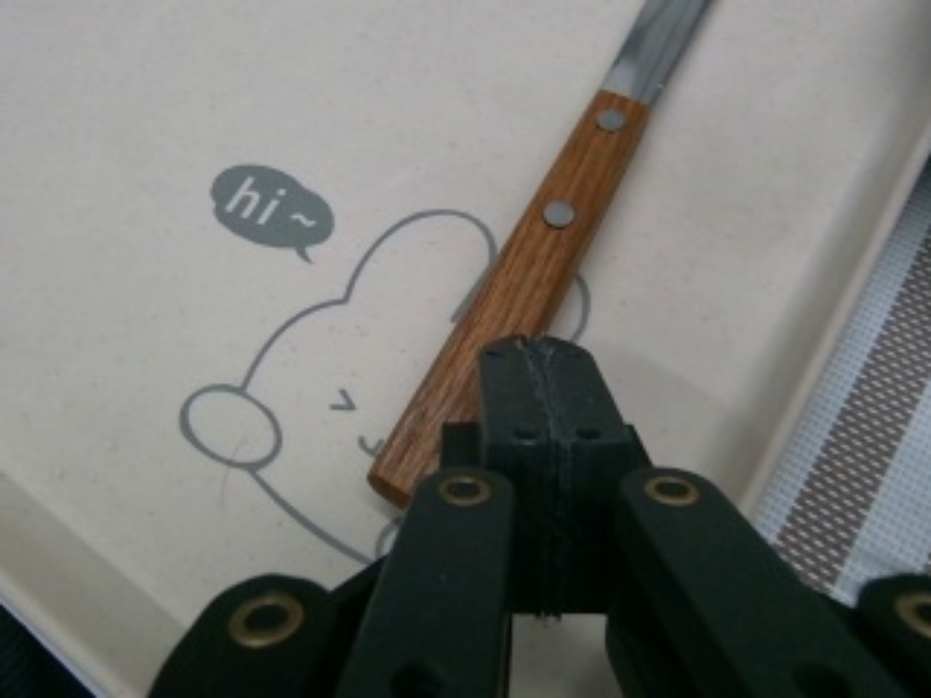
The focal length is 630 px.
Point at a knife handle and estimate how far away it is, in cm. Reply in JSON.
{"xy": [522, 289], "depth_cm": 10.9}
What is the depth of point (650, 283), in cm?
13.1
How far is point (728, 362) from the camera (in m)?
0.124
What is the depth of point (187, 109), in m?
0.157
